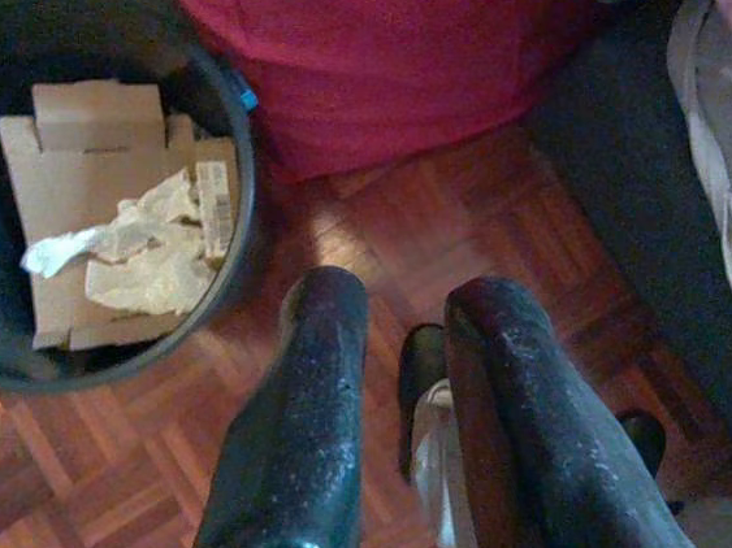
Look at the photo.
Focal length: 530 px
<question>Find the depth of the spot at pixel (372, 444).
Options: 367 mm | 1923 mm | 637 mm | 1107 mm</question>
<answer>637 mm</answer>
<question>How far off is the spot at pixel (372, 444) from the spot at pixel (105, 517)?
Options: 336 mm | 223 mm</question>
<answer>336 mm</answer>
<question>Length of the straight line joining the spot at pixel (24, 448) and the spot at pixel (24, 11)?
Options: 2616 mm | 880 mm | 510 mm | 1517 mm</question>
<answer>510 mm</answer>
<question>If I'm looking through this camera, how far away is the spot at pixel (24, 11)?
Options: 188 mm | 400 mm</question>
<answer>400 mm</answer>
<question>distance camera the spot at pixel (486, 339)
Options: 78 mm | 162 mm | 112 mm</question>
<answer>78 mm</answer>
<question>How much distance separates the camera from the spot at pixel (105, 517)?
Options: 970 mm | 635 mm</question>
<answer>635 mm</answer>
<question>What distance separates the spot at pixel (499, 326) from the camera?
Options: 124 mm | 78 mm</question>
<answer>78 mm</answer>
